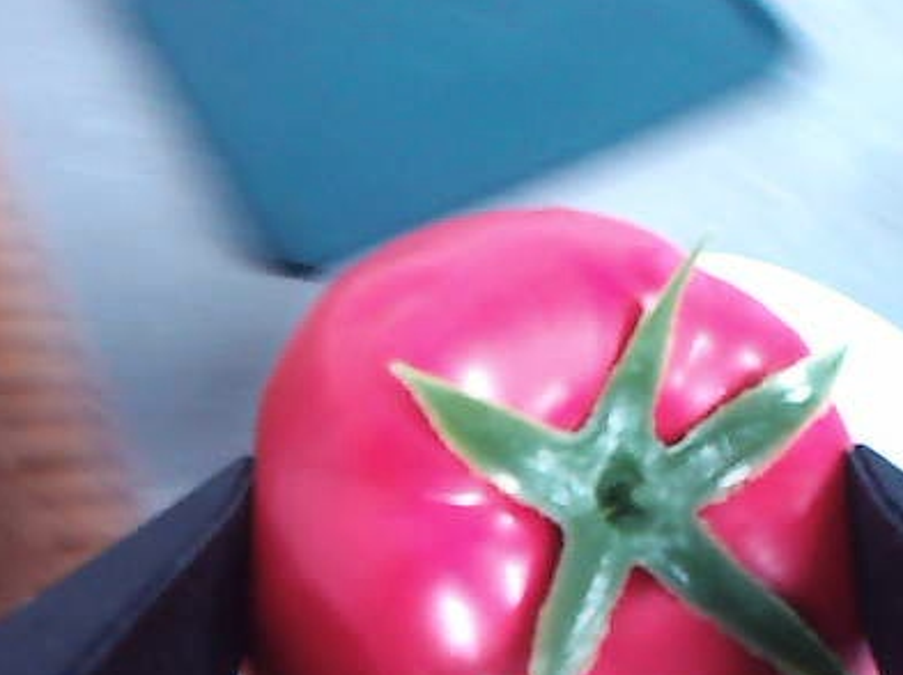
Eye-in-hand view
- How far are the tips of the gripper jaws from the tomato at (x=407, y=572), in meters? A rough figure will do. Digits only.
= 0.03
